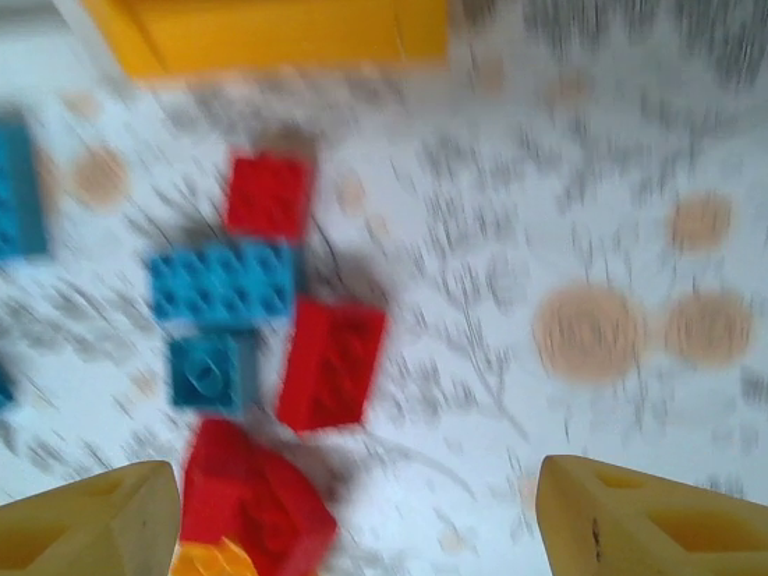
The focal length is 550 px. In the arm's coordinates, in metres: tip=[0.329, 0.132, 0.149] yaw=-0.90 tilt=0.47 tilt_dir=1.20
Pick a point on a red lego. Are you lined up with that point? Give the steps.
Red lego: at (336, 345)
Going straight down, the gripper lands at: (435, 352)
Error right in the picture ≈ -0.033 m
Error up in the picture ≈ 0.007 m
Picture right, in the arm's axes = (cos(yaw), sin(yaw)) = (cos(-0.90), sin(-0.90)) = (0.622, -0.783)
Picture up, in the arm's axes = (-sin(yaw), cos(yaw)) = (0.783, 0.622)
Move = error right · picture right + error up · picture up = -0.033 · (0.622, -0.783) + 0.007 · (0.783, 0.622) = (-0.015, 0.030) m
New position = tip + move = (0.329, 0.132) + (-0.015, 0.030) = (0.314, 0.162) m
Length of the move = √((-0.015)² + 0.030²) = 0.034 m
Lined up (within 0.02 m)? 0.034 ≥ 0.02, so no
